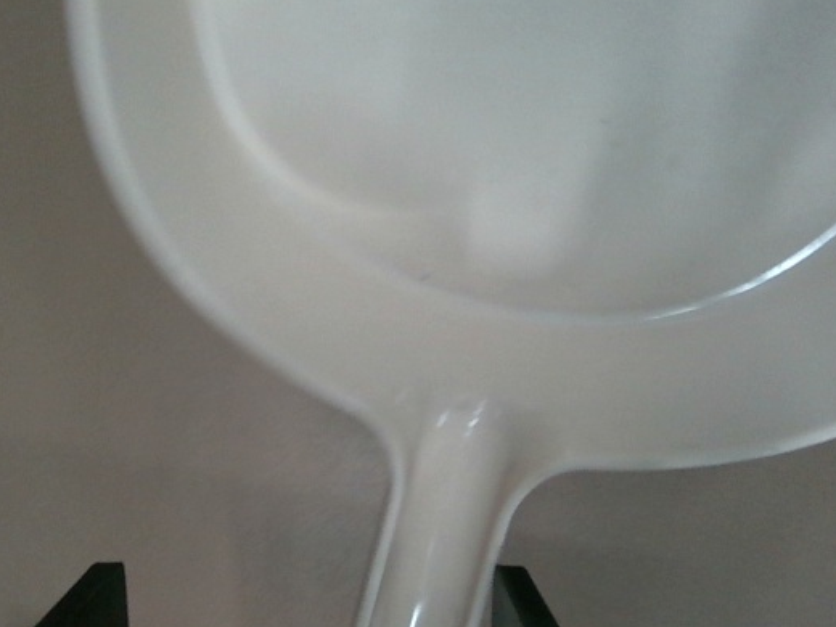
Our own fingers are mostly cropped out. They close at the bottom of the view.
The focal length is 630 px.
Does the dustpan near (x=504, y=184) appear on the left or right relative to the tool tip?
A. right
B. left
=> A.
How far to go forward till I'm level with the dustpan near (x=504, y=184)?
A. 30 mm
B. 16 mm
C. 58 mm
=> A.
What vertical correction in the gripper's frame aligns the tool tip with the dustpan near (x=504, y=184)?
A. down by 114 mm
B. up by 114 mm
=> B.
